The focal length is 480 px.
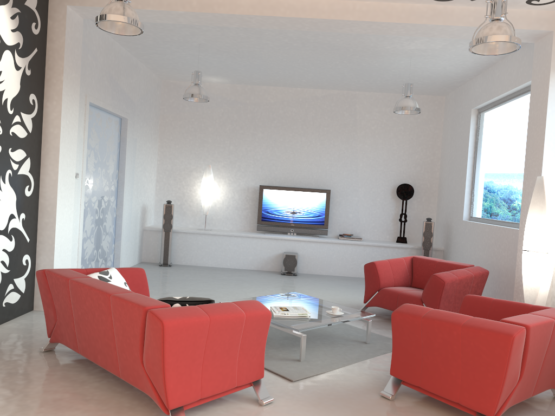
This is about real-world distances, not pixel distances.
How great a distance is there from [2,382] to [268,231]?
635 centimetres

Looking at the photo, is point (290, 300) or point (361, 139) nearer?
point (290, 300)

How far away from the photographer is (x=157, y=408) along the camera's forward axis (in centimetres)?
314

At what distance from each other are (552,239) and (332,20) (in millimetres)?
3087

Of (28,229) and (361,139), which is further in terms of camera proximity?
(361,139)

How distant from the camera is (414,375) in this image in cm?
347

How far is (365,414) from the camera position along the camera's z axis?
3.25 m

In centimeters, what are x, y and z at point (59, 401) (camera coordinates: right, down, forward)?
(-143, 127, 315)

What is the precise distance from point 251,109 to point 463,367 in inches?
280

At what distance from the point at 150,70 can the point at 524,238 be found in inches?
266

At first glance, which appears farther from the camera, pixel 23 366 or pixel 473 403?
pixel 23 366

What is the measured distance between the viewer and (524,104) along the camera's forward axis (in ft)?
20.3

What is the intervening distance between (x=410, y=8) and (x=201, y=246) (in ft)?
18.2

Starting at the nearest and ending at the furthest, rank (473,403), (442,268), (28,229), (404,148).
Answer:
(473,403), (28,229), (442,268), (404,148)

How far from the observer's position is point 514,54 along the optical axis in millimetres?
6305

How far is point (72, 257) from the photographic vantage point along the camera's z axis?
6.10 metres

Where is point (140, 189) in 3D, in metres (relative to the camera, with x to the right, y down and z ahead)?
(-2.44, -0.33, 8.57)

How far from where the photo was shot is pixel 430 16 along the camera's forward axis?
16.4ft

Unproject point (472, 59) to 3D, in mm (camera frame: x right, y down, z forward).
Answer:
(2737, -2090, 6751)

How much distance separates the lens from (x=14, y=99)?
15.2 feet

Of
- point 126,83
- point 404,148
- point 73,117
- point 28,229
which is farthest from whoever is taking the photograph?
point 404,148

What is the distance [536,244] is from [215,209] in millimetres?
6130

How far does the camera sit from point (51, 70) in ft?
16.9
